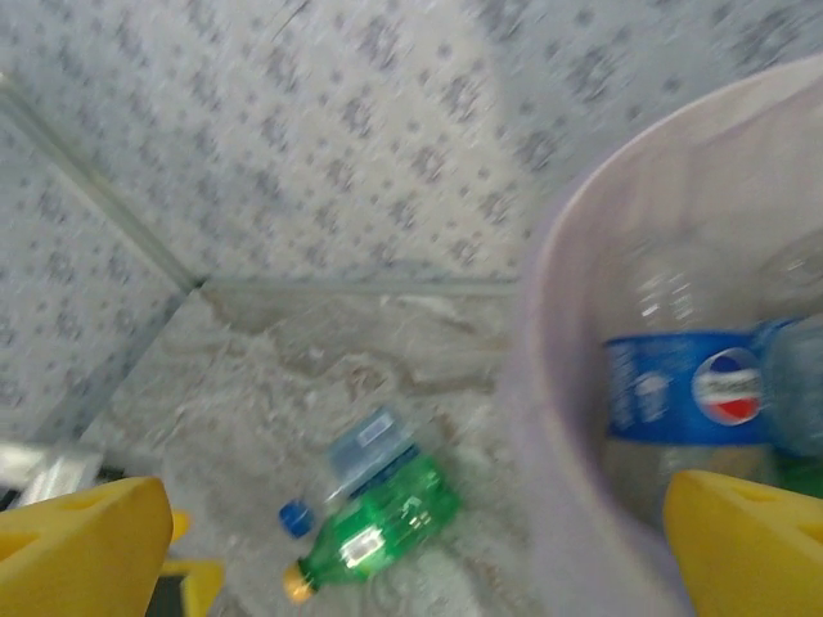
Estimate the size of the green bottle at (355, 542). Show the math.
True size ~ 16.0 cm
Edges: (285, 592), (445, 481)
Size in pixels = sqrt((445 - 285)**2 + (592 - 481)**2) = 195 px
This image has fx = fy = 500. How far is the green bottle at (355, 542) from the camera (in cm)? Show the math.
Depth = focal length * true size / size in pixels = 500 * 16.0 / 195 = 41.0 cm
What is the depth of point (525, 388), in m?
0.158
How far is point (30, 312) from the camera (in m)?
0.702
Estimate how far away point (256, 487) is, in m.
0.545
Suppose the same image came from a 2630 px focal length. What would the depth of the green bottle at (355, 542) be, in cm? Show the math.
Depth = focal length * true size / size in pixels = 2630 * 16.0 / 195 = 215.8 cm
